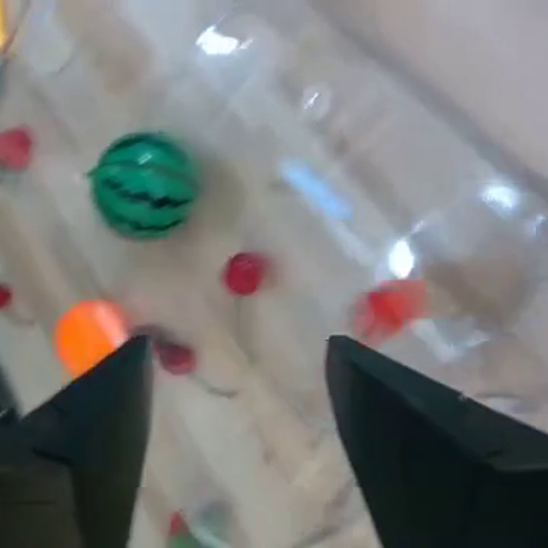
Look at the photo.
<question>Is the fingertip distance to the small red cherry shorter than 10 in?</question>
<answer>Yes.</answer>
